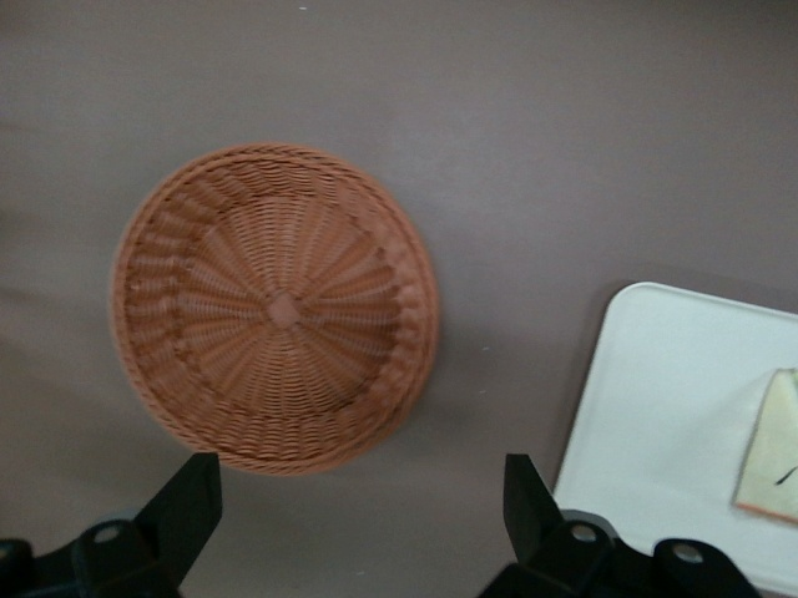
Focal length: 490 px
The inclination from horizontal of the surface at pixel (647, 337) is 1°.
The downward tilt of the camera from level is 82°.
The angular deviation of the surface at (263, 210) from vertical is 87°.
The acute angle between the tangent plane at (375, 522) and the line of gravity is 90°.
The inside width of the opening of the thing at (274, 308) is 27 cm.
